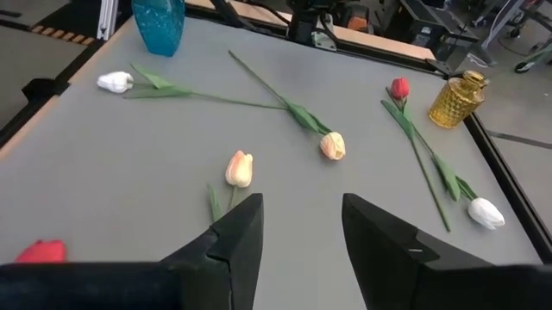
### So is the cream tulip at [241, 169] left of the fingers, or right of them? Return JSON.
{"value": "left"}

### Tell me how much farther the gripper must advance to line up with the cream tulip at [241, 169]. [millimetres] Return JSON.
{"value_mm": 225}

